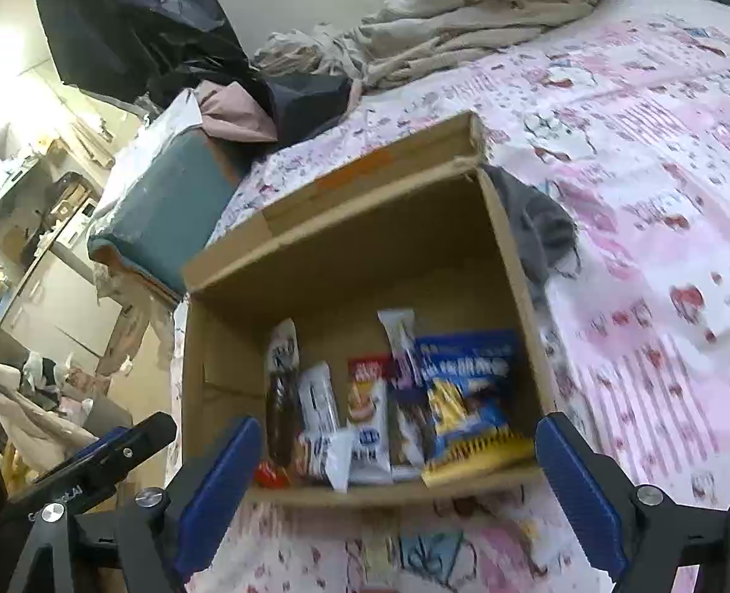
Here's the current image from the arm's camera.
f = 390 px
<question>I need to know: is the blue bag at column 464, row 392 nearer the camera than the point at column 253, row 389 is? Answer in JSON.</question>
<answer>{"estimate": true}</answer>
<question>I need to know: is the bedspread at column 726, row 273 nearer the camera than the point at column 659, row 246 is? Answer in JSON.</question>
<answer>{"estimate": true}</answer>
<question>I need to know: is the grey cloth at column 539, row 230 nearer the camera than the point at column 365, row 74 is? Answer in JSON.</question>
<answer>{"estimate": true}</answer>
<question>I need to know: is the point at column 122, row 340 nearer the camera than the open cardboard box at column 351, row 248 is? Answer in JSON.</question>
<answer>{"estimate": false}</answer>
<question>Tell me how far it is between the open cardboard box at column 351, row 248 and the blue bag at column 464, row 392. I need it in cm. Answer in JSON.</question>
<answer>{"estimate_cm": 13.6}</answer>
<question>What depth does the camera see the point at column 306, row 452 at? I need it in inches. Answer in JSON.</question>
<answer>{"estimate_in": 11.5}</answer>
